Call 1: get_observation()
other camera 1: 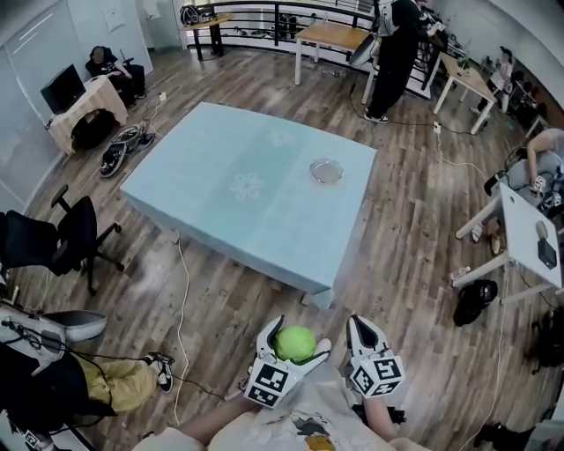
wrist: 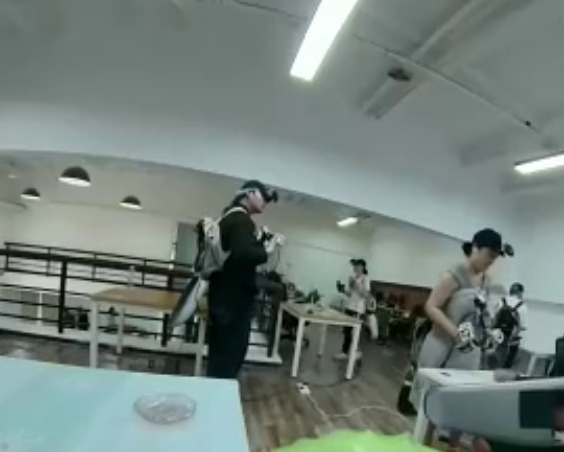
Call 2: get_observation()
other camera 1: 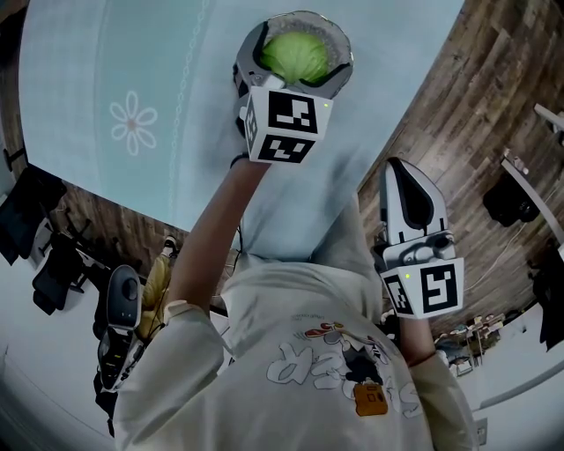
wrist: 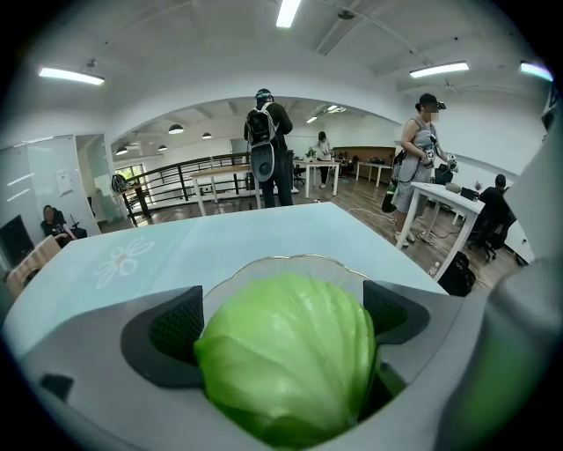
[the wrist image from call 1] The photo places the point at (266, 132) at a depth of 12.5 feet.
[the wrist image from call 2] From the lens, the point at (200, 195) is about 5.8 feet away.
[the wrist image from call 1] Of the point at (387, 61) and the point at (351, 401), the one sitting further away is the point at (387, 61).
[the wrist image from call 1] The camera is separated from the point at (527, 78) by 8.3 feet.
